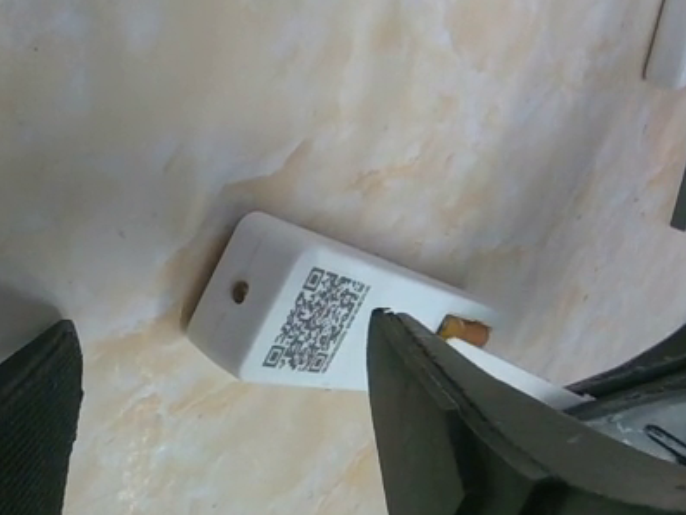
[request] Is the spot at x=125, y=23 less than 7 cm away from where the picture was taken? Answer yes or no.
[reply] No
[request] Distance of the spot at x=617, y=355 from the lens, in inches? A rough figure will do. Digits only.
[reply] 22
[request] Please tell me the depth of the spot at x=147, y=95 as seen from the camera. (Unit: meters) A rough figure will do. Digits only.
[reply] 0.14
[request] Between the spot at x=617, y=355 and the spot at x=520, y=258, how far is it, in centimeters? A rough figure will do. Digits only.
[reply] 27
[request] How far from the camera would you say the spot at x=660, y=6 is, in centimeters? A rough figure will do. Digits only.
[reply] 32
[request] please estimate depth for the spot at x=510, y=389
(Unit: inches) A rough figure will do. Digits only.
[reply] 4
